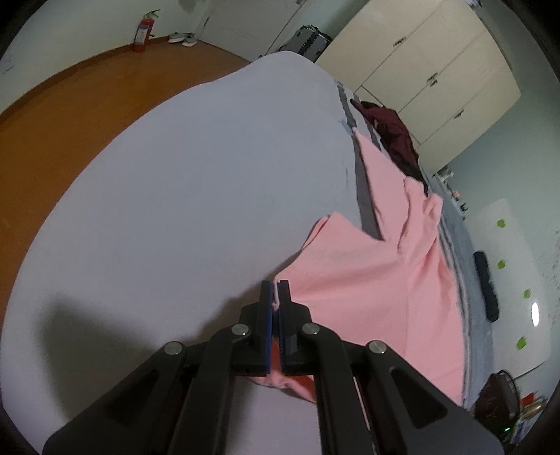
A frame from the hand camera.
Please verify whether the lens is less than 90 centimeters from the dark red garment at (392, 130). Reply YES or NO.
YES
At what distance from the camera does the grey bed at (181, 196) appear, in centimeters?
About 16.3 centimeters from the camera.
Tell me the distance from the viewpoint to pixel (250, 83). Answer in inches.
13.5 inches, roughly.
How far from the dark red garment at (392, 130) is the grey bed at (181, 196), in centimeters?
roughly 73.1 centimeters
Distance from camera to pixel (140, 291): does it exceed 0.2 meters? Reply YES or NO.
NO
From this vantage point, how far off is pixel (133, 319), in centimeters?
It's roughly 10.3 centimeters from the lens.
